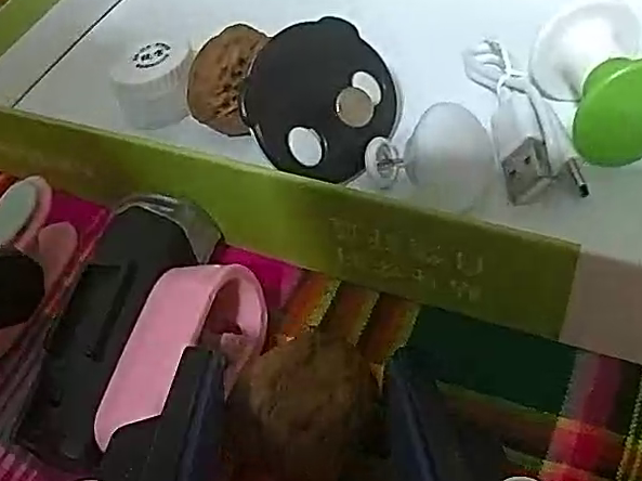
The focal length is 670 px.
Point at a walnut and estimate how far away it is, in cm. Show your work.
Position in the image: (301, 405)
Endpoints: (266, 468), (344, 336)
Apparent size = sqrt((344 - 266)**2 + (468 - 336)**2) = 153 px
Actual size ~ 2.7 cm
Distance from the camera = focal length * actual size / apparent size = 670 * 2.7 / 153 = 11.8 cm
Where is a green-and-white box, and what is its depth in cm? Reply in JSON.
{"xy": [441, 276], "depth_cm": 13.1}
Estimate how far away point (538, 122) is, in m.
0.154
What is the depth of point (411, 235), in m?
0.125
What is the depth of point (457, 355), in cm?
13.4
